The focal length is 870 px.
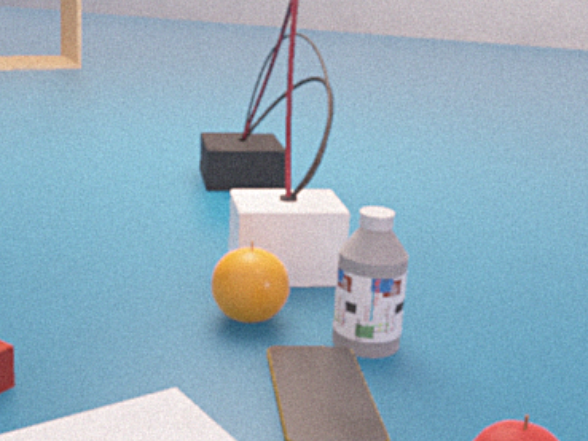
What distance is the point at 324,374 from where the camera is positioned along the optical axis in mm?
734

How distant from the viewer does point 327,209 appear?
924mm

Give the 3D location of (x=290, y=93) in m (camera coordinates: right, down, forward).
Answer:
(-0.004, -0.135, 0.912)

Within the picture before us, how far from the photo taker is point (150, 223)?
43.82 inches

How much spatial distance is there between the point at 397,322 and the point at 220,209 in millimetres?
457

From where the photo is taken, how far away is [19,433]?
1.838 feet

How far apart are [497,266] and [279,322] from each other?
32.2 cm

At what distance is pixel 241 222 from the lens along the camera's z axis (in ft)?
2.957

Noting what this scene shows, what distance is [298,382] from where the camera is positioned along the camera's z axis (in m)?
0.718

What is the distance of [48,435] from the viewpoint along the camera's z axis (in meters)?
0.561

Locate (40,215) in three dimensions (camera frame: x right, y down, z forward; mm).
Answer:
(-332, -6, 1116)

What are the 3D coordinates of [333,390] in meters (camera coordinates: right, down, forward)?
(0.032, 0.138, 0.709)

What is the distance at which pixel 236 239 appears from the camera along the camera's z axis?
926 millimetres

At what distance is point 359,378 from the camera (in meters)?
0.733

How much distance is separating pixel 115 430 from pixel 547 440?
27.8 cm
